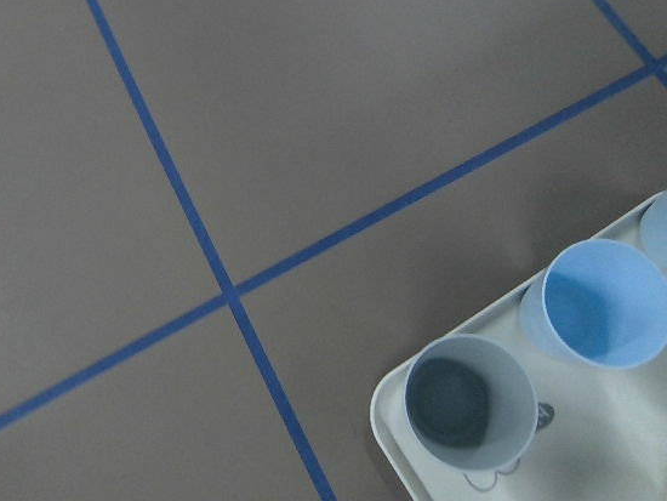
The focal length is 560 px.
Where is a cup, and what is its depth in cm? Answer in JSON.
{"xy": [471, 400], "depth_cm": 40.6}
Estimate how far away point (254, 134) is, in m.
0.508
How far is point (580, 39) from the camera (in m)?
0.500
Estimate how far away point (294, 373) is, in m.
0.435
